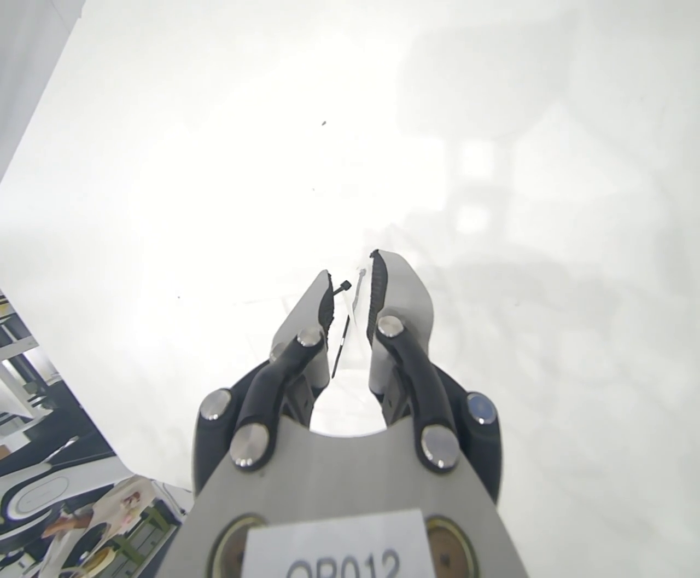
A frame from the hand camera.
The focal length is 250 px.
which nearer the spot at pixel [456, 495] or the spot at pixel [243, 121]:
spot at pixel [456, 495]
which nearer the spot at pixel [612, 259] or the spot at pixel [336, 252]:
spot at pixel [612, 259]
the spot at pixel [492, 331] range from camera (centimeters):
15.0
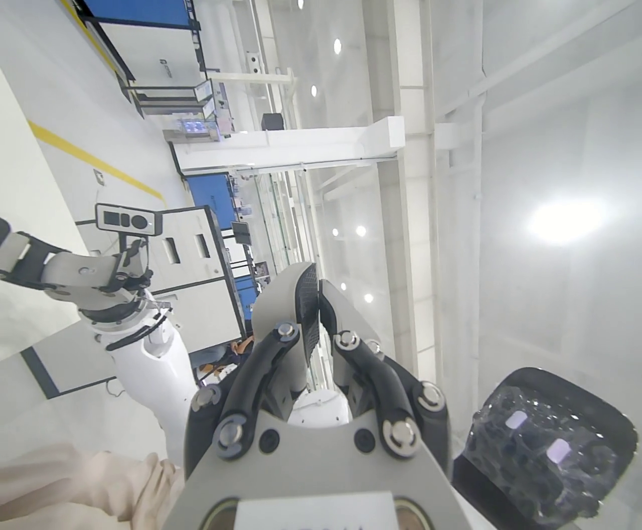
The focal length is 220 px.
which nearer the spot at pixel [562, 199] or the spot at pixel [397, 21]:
spot at pixel [562, 199]
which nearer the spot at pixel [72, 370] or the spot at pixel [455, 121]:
spot at pixel [72, 370]
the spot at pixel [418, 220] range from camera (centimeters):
279.9
